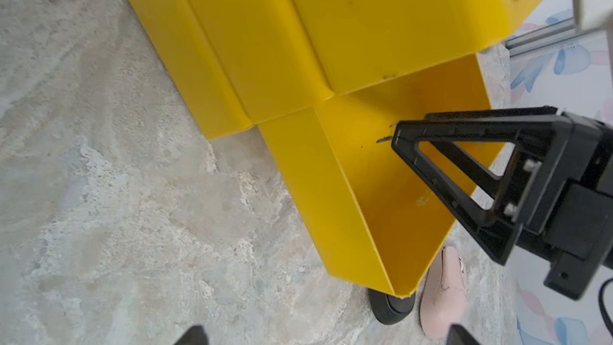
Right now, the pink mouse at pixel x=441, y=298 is 37.2 centimetres from the gripper tips.
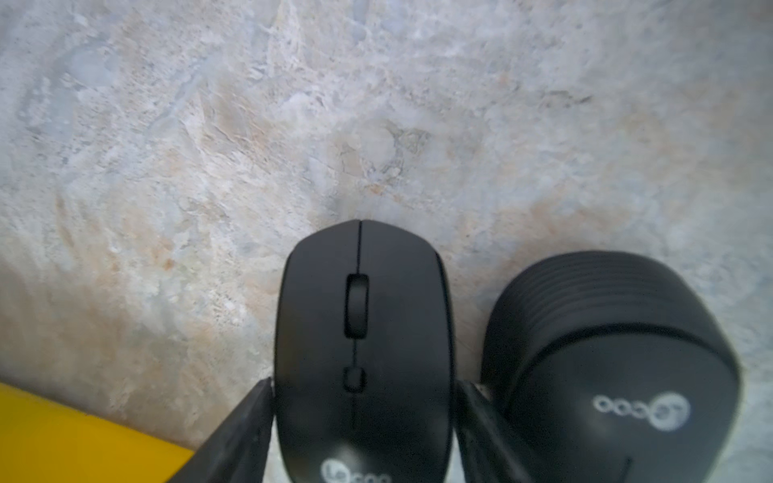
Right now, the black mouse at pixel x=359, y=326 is 3.1 centimetres from the gripper tips.
